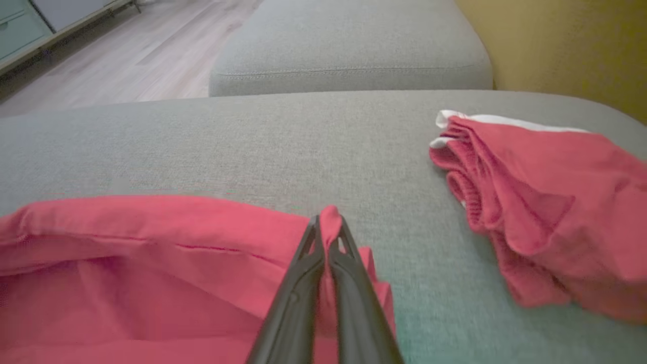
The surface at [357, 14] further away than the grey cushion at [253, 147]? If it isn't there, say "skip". yep
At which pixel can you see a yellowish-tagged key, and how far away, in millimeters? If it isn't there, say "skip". skip
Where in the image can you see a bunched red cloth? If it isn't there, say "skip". [546, 192]
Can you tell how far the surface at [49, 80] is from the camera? 1471 millimeters
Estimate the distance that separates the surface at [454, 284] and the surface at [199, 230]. 145 millimeters
